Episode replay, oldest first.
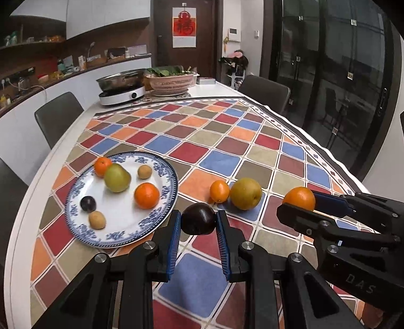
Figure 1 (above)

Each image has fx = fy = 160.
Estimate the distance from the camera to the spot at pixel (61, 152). approx. 0.370 meters
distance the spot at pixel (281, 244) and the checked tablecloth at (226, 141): approx. 0.274 meters
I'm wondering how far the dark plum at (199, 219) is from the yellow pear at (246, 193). approx. 0.130 meters
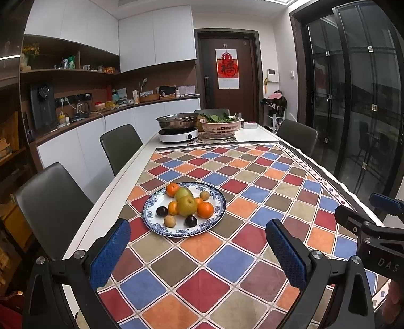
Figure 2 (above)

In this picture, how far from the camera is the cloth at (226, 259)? approx. 0.272 meters
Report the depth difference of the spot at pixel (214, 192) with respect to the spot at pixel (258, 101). approx. -1.898 meters
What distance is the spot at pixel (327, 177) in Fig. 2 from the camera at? approx. 0.494 meters
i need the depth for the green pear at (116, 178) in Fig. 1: approx. 0.241 meters
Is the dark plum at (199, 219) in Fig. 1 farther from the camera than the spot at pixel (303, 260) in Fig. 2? yes
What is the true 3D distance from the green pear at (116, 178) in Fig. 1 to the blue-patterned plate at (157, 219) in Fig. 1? approx. 0.099 meters
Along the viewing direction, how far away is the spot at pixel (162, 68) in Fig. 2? approx. 1.934 meters
